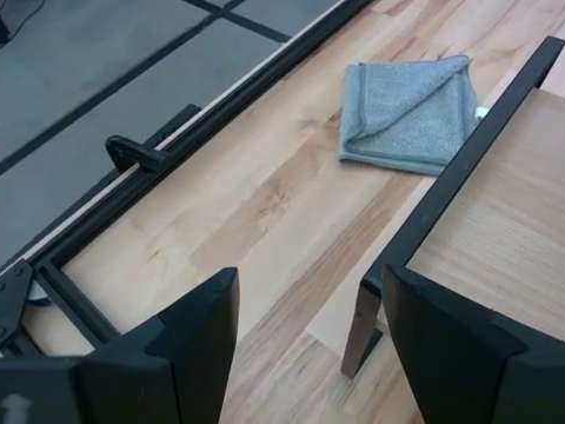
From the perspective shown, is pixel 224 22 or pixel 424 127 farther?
pixel 224 22

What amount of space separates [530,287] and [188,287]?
0.270m

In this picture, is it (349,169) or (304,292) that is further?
(349,169)

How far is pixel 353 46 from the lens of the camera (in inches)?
21.07

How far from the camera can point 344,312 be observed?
332mm

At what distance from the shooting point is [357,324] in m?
0.196

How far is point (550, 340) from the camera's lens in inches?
2.50

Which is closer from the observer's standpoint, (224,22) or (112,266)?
(112,266)

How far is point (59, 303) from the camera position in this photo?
331mm

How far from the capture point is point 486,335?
6.5 centimetres

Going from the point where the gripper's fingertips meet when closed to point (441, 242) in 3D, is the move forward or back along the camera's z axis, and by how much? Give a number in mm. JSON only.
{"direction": "forward", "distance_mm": 89}

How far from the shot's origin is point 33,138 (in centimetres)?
169.6

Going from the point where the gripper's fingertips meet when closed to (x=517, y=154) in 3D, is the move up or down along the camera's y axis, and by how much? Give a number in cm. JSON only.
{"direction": "up", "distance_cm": 5.4}

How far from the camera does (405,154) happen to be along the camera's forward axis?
41.0 cm

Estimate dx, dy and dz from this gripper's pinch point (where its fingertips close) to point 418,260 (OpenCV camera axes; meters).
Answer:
(0.061, 0.005, 0.084)

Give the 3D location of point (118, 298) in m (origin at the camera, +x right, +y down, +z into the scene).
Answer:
(-0.154, 0.081, 0.353)

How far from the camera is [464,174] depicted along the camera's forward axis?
7.13 inches

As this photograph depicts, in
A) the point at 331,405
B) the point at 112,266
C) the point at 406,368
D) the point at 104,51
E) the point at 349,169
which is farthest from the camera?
the point at 104,51

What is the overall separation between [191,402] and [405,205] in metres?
0.353

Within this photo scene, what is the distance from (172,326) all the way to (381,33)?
57.4 cm

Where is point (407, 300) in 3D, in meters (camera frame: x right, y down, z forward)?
(0.029, 0.021, 0.089)

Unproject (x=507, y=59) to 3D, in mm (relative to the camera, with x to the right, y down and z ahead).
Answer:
(292, -197, 498)

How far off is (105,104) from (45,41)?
0.754 m

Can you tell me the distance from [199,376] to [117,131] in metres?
1.805

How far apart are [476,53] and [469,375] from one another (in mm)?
549

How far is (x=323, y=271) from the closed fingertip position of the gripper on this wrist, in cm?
24.9

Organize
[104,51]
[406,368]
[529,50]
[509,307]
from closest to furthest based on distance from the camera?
[406,368] < [509,307] < [529,50] < [104,51]
